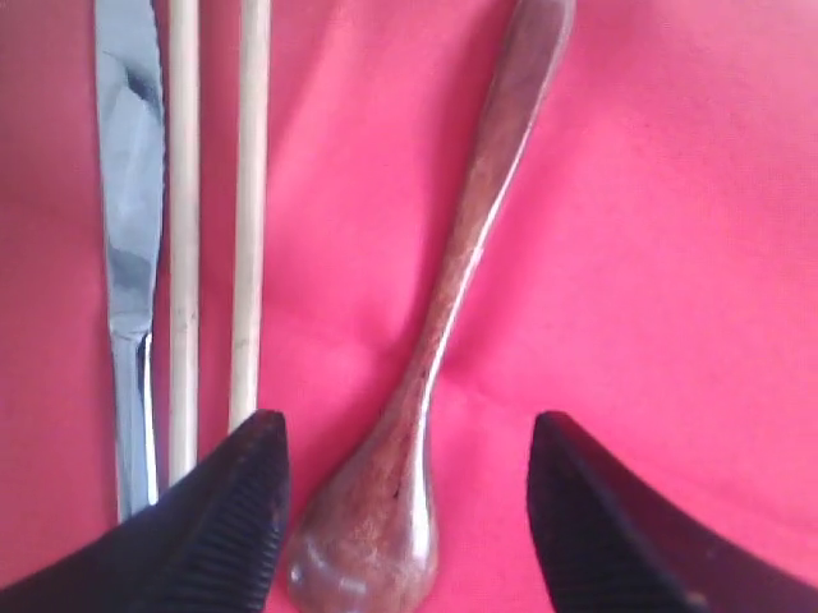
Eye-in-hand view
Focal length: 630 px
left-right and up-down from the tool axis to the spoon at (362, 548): 0.012 metres to the left, then 0.047 metres down
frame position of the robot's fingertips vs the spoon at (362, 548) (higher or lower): higher
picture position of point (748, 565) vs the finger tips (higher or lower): lower
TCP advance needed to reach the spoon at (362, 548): 0.028 metres
